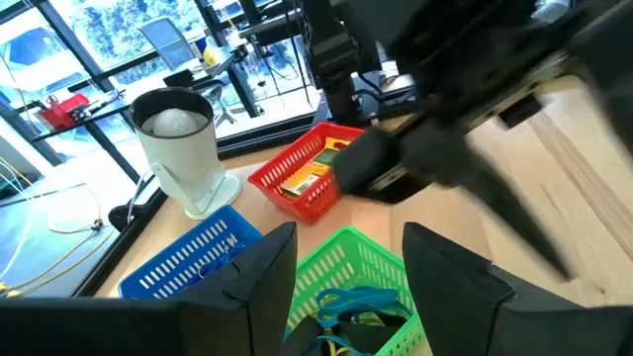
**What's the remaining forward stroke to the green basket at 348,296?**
5.7 inches more.

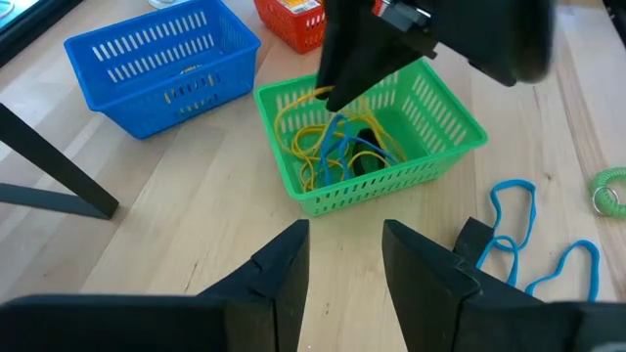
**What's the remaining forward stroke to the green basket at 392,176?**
4.6 inches more.

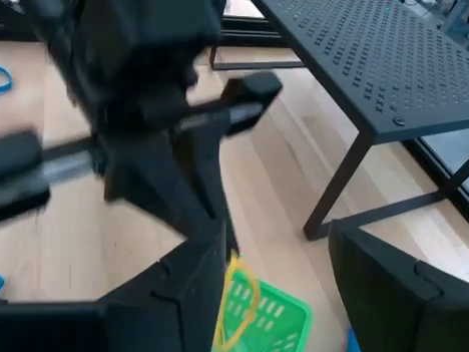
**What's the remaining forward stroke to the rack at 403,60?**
9.8 inches more.

